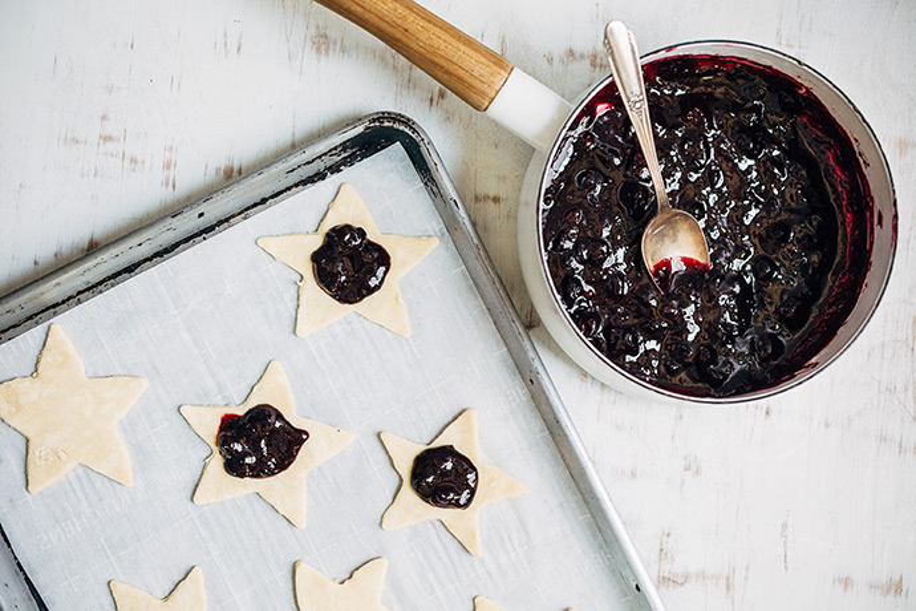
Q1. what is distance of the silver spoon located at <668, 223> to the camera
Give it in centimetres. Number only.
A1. 58.2

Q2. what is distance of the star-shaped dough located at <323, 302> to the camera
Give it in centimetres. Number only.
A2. 65.0

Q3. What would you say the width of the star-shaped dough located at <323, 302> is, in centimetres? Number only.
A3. 8.9

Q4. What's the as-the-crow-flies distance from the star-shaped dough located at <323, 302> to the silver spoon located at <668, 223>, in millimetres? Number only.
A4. 209

